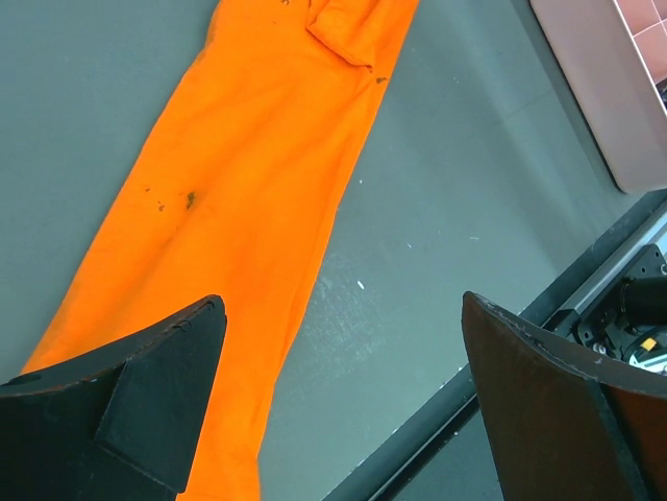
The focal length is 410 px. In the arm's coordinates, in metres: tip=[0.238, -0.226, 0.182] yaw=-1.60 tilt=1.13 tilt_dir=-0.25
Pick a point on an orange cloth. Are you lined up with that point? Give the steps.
Orange cloth: at (223, 211)
Going straight down, the gripper lands at: (250, 321)
Error right in the picture ≈ -0.024 m
Error up in the picture ≈ 0.076 m
Picture right, in the arm's axes = (cos(yaw), sin(yaw)) = (cos(-1.60), sin(-1.60)) = (-0.029, -1.000)
Picture up, in the arm's axes = (-sin(yaw), cos(yaw)) = (1.000, -0.029)
Move = error right * picture right + error up * picture up = -0.024 * (-0.029, -1.000) + 0.076 * (1.000, -0.029) = (0.077, 0.022) m
Goal = tip + move = (0.238, -0.226) + (0.077, 0.022) = (0.315, -0.204) m
Distance to move = sqrt(0.077^2 + 0.022^2) = 0.080 m
Lined up (within 0.02 m)? 0.080 >= 0.02, so no
